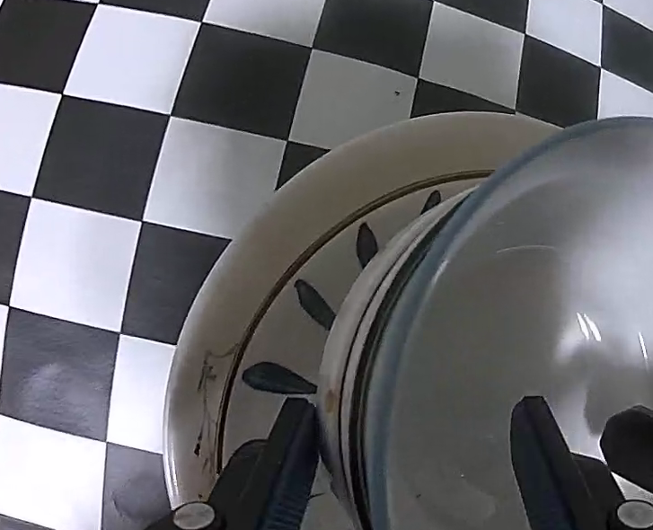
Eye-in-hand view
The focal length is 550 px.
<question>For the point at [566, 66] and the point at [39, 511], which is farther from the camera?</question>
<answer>The point at [566, 66], I'd say.</answer>
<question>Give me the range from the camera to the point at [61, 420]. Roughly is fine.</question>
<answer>The camera is 16 centimetres from the point at [61, 420].</answer>
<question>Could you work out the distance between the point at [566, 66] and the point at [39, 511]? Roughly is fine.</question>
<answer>Close to 27 centimetres.</answer>
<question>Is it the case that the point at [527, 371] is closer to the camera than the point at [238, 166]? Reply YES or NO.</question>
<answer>YES.</answer>
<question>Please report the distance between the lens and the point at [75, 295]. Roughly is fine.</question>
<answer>About 17 centimetres.</answer>
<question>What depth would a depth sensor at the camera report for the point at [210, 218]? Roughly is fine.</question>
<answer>I'd say 18 centimetres.</answer>
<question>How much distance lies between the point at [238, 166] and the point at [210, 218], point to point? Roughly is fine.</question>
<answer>It's about 2 centimetres.</answer>
